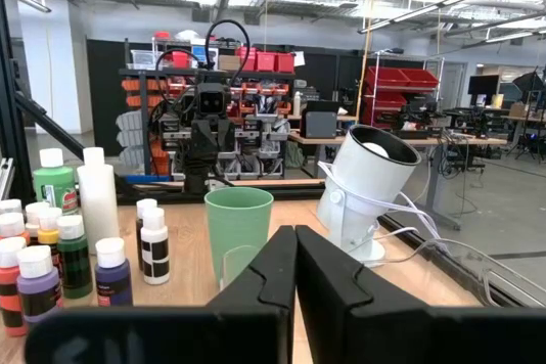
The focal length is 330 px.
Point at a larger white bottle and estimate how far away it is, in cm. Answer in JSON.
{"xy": [98, 201], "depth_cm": 49.0}
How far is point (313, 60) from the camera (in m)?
4.416
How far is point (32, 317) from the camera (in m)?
0.316
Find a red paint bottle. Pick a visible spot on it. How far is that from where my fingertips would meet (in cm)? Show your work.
Where the fingertips would meet: at (293, 239), depth ≈ 10.9 cm
Red paint bottle: at (9, 245), depth ≈ 32.9 cm
Forward = object depth − fingertip depth = 32.9 − 10.9 = 22.0 cm
Right of the fingertips ≈ -26.0 cm
Down from the fingertips ≈ 4.4 cm
Total distance = √(forward² + right² + down²) = √(22.0² + (-26.0)² + 4.4²) = 34.3 cm
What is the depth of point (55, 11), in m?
3.894
